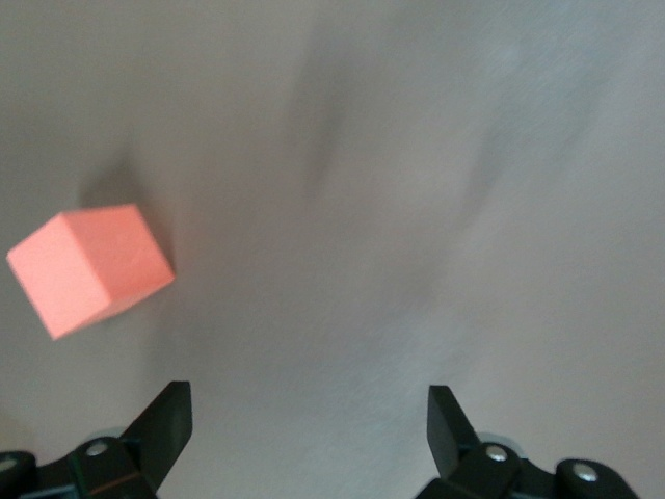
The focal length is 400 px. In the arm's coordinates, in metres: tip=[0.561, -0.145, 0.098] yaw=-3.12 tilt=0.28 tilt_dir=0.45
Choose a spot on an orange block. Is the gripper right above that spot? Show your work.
Orange block: pixel (90, 268)
Where the gripper would land: (360, 317)
Error right in the picture ≈ -0.154 m
Error up in the picture ≈ 0.038 m
Picture right, in the arm's axes = (cos(yaw), sin(yaw)) = (cos(-3.12), sin(-3.12)) = (-1.000, -0.022)
Picture up, in the arm's axes = (-sin(yaw), cos(yaw)) = (0.022, -1.000)
Move = error right * picture right + error up * picture up = -0.154 * (-1.000, -0.022) + 0.038 * (0.022, -1.000) = (0.155, -0.035) m
Goal = tip + move = (0.561, -0.145) + (0.155, -0.035) = (0.716, -0.180) m
Distance to move = sqrt(0.155^2 + (-0.035)^2) = 0.159 m
Lined up (within 0.02 m)? 0.159 >= 0.02, so no
